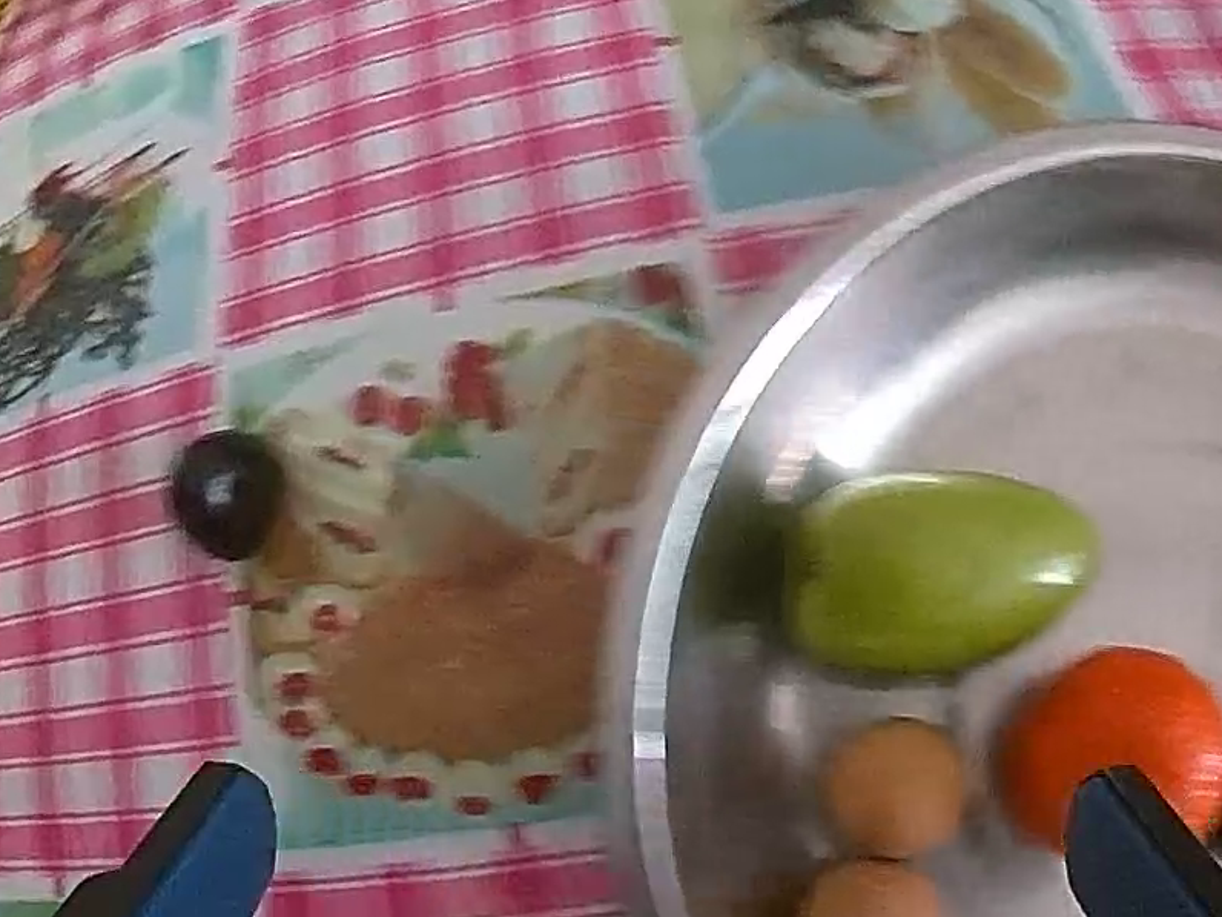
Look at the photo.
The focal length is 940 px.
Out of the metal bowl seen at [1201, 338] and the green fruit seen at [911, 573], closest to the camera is the green fruit.
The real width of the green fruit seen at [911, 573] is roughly 3.4 centimeters.
